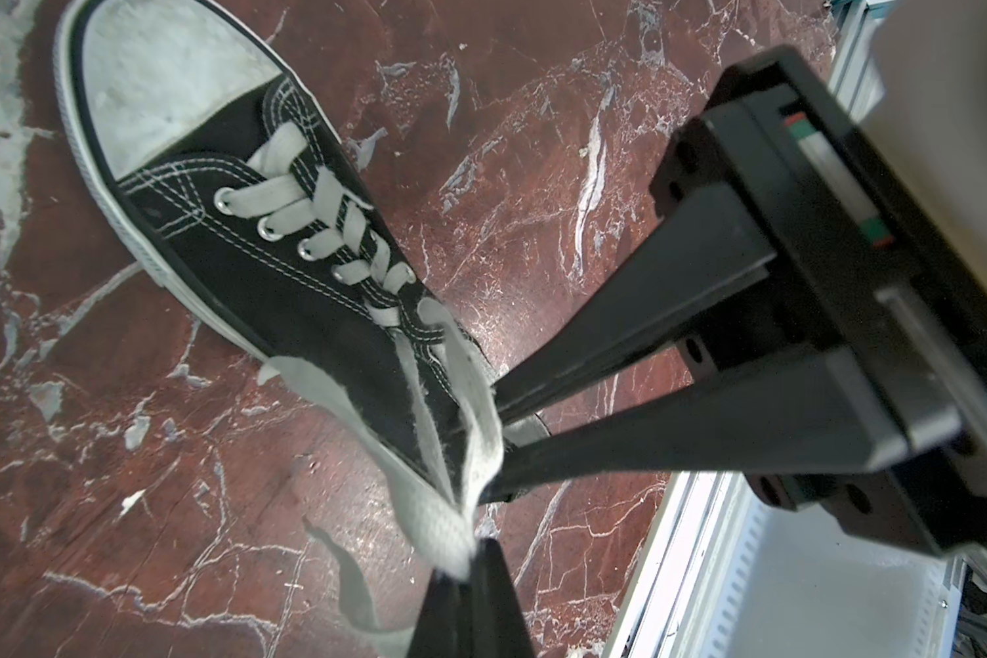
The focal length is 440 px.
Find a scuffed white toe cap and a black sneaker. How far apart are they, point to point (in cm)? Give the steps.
Scuffed white toe cap: pixel (168, 63), depth: about 15.3 cm
Black sneaker: pixel (221, 178), depth: about 16.4 cm
Gap in the image plane: about 3.7 cm
Depth gap = 16.4 - 15.3 = 1.1 cm
Total distance = sqrt(gap in the image plane^2 + depth gap^2) = sqrt(3.7^2 + 1.1^2) = 3.9 cm
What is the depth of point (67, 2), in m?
0.172
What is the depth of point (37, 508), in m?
0.167
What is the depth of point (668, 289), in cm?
9.1
